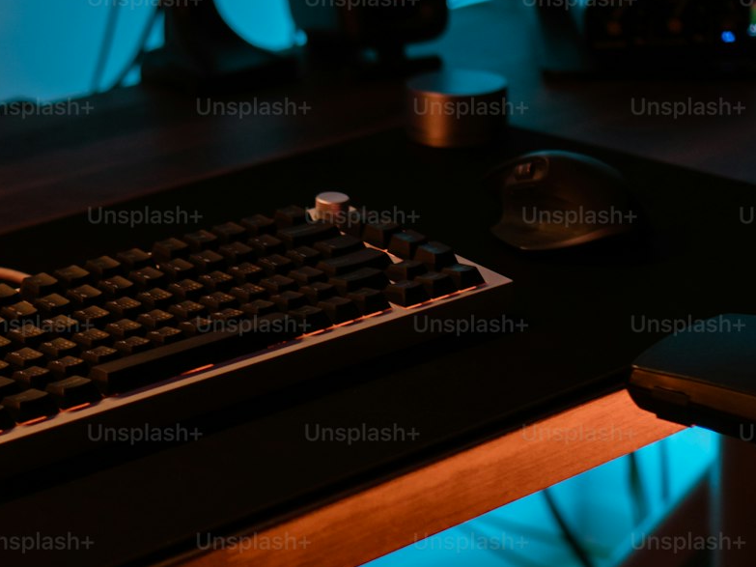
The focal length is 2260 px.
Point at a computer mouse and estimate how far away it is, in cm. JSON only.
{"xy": [562, 201], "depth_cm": 145.7}
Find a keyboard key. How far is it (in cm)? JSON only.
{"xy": [176, 359], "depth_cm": 126.5}
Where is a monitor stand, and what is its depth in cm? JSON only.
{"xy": [201, 15], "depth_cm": 184.3}
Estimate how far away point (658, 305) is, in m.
1.388
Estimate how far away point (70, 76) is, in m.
2.045
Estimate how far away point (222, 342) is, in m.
1.281
